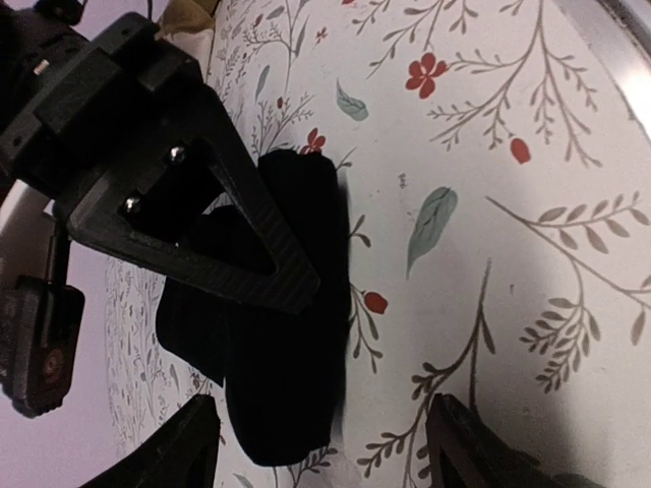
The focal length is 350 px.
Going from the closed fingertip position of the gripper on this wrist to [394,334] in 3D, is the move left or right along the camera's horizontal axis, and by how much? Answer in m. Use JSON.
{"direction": "right", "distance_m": 0.024}

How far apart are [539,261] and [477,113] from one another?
51 mm

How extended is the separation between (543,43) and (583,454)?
0.394 ft

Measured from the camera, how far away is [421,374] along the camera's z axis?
0.102 metres

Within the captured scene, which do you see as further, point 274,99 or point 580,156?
point 274,99

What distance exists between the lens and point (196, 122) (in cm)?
10.1

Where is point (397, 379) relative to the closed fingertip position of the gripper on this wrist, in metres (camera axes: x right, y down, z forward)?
(0.025, -0.004, 0.015)

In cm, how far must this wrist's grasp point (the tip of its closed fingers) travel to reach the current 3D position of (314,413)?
1.8

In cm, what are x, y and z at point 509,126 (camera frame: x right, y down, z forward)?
(5.6, -3.4, 9.1)

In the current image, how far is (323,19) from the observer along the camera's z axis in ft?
0.550

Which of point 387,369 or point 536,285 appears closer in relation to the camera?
point 536,285

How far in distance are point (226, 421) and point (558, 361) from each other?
183mm

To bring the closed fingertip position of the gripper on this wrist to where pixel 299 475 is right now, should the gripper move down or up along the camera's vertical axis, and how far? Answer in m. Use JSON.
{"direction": "down", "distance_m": 0.058}

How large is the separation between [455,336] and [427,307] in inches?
0.51

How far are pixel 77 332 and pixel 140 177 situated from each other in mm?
80

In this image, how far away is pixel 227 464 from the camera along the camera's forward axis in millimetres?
181

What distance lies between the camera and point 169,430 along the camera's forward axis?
69 mm

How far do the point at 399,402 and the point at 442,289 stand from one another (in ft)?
0.136

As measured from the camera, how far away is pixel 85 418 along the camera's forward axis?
45.4cm

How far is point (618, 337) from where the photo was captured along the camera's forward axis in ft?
0.202

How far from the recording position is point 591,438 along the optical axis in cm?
6.0

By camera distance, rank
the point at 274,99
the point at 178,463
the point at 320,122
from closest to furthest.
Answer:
the point at 178,463, the point at 320,122, the point at 274,99

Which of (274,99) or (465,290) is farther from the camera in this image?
(274,99)

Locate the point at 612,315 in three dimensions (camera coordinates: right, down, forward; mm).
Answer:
(72, 19, 64)

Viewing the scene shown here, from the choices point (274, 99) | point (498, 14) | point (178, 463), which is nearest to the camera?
point (178, 463)

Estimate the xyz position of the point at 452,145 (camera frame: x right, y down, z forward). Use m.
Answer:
(0.042, -0.030, 0.105)

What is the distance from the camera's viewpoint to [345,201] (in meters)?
0.138
